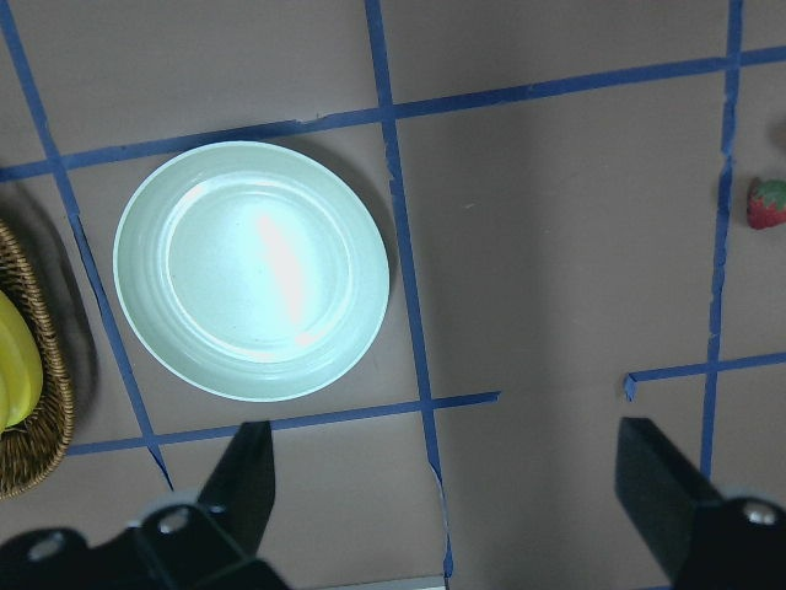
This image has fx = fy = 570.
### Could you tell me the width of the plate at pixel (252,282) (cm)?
19.5 cm

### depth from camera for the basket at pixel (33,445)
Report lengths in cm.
46.6 cm

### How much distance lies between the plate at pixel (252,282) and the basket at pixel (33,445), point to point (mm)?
232 mm

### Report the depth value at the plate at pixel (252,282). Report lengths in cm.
43.3 cm

